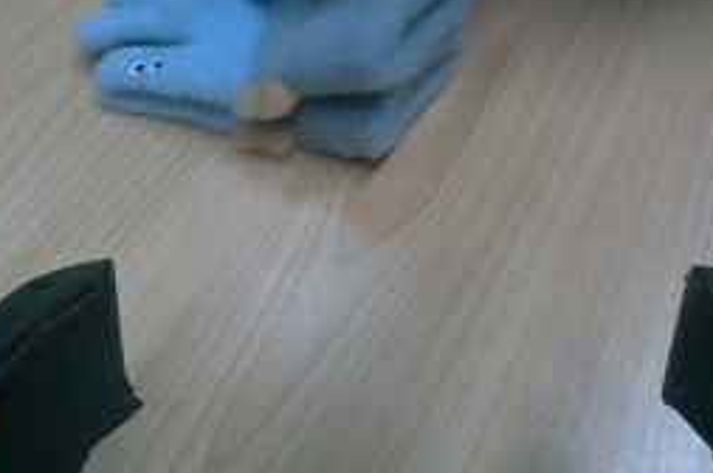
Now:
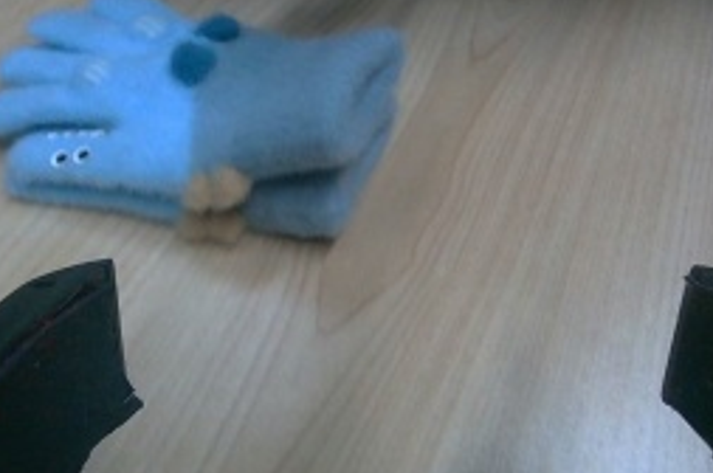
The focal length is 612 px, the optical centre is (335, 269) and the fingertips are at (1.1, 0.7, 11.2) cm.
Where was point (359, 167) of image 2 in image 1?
[411, 95]
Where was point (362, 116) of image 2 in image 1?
[413, 44]
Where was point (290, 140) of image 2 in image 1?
[332, 60]
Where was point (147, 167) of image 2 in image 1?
[210, 78]
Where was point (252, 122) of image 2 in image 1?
[303, 40]
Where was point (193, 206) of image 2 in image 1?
[242, 116]
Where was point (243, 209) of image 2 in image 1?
[294, 124]
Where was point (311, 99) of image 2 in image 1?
[359, 22]
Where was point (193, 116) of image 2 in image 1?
[255, 33]
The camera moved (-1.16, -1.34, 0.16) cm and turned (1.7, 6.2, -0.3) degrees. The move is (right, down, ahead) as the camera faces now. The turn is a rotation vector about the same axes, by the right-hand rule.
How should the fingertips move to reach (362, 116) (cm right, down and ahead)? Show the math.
Same point in image 1: (413, 44)
Lens distortion: small
With the camera's turn undone = (413, 44) rotated by (-1.7, -6.2, 0.3) degrees = (347, 66)
Disparity in y = 66 - 116 = -50 px
Pixels from centre = 66 - 269 = -203 px
Depth = (focal length × move down - pixels from centre × move ahead) / disparity = (612 × (-1.34) - (-203) × 0.16) / (-50) = (-820.08 - (-32.48)) / (-50) = -787.6 / (-50) = 15.8 cm
Right of the camera = (x - centre x) × depth / focal length = (362 - 335) × 15.8 / 612 = 0.7 cm
Down from the camera = (y - centre y) × depth / focal length = (116 - 269) × 15.8 / 612 = -4.0 cm
Offset = (right, down, depth) - fingertips = (0.7, -4.0, 15.8) - (1.1, 0.7, 11.2) = (-0.4, -4.7, 4.6) cm
Is that point where the fingertips would close? no
